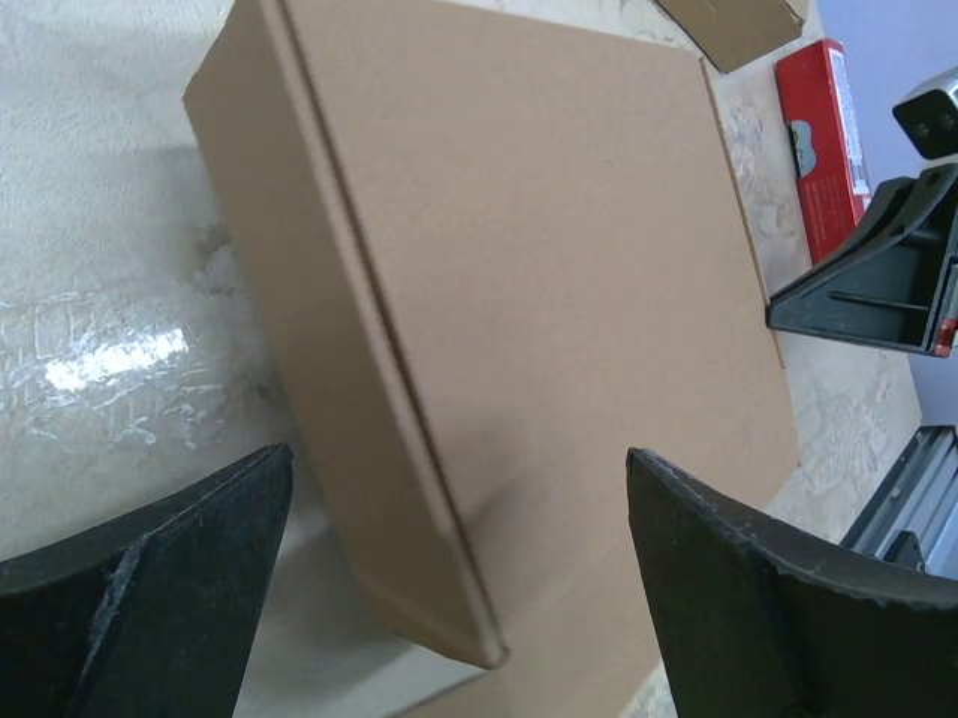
fingertip-to-cardboard at [737, 30] distance: 410 mm
forward gap from fingertips along the tool axis to the box at [481, 205]: 67 mm
